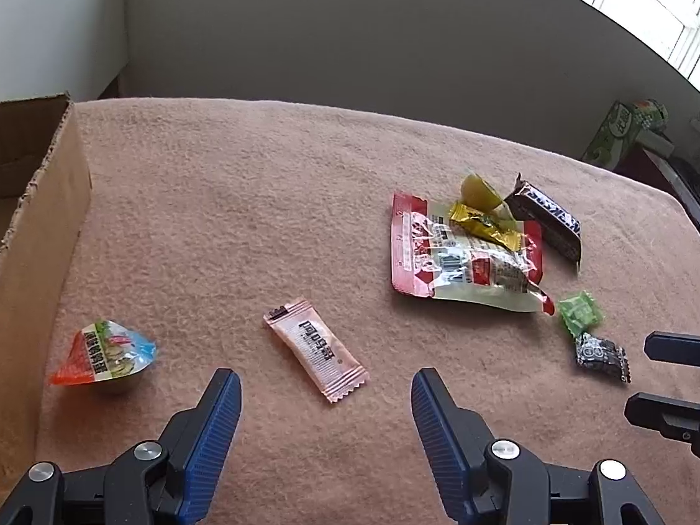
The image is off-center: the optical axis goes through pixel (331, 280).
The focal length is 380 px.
> Write the position of the pink candy packet relative to the camera as x, y, z, in inches, using the axes x right, y down, z forward.
(0.1, 1.5, 6.1)
